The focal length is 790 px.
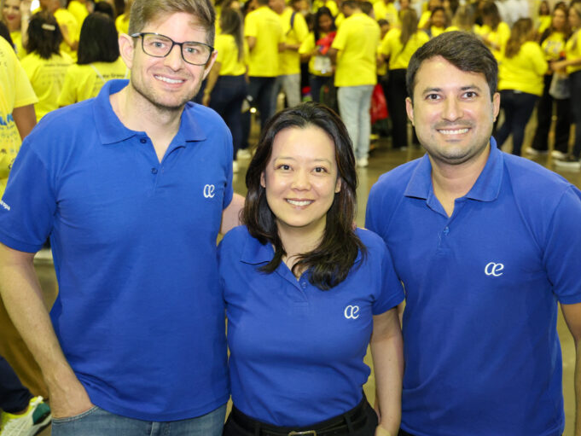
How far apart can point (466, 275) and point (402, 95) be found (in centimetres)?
860

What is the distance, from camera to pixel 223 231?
2.08m

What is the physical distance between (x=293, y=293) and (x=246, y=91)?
6955 mm

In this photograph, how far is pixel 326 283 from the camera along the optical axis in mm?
1737

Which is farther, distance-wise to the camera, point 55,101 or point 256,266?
point 55,101

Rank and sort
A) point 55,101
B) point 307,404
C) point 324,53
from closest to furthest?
point 307,404 → point 55,101 → point 324,53

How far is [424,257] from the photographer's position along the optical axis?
6.09 feet

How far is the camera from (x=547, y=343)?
1.86m

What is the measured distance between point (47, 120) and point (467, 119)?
3.14ft

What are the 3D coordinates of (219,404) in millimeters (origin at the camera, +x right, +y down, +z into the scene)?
(-171, 449, 1898)

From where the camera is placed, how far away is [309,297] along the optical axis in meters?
1.73

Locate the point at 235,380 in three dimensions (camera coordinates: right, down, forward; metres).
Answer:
(-0.13, 0.38, 1.82)

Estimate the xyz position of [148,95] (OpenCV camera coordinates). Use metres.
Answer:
(-0.31, -0.27, 1.76)

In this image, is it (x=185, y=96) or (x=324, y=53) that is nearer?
(x=185, y=96)

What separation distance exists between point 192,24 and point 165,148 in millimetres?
284

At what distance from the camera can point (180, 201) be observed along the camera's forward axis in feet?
5.89

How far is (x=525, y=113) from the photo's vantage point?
28.9 ft

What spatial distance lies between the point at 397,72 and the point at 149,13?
833 cm

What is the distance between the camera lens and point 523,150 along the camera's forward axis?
1047 centimetres

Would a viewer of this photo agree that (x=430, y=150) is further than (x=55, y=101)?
No

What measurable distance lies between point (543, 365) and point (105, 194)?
109 centimetres

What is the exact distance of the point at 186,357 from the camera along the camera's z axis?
181 centimetres

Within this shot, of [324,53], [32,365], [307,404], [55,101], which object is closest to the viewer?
[307,404]
